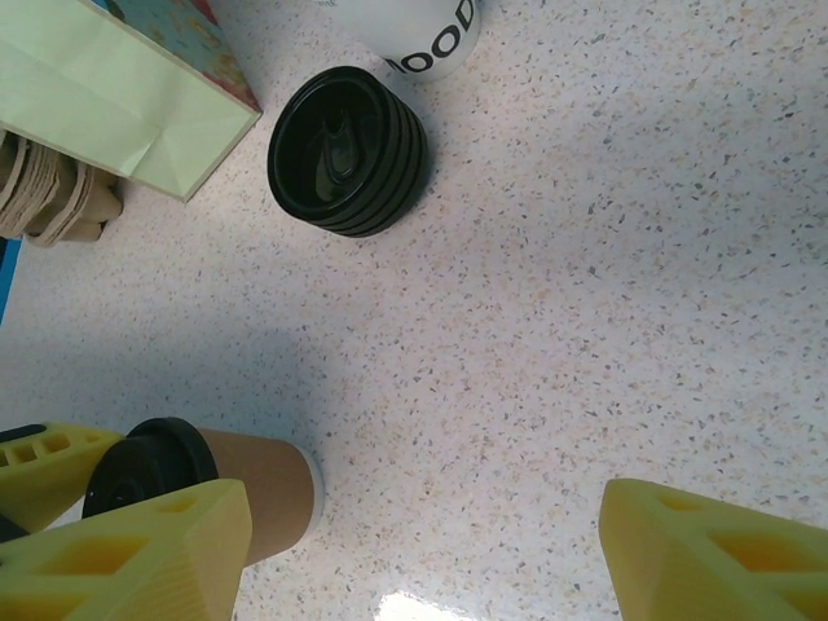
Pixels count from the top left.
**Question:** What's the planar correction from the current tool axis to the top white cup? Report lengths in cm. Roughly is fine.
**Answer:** 0 cm right / 9 cm up.

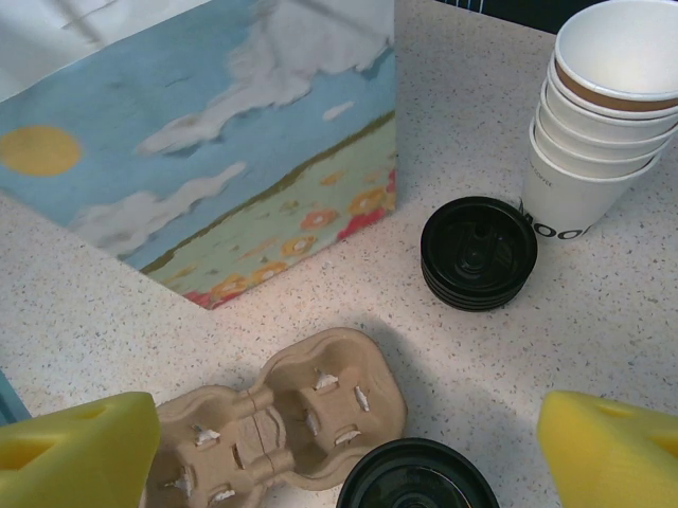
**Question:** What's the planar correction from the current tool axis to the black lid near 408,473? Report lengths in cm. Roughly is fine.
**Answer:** 3 cm right / 13 cm down.

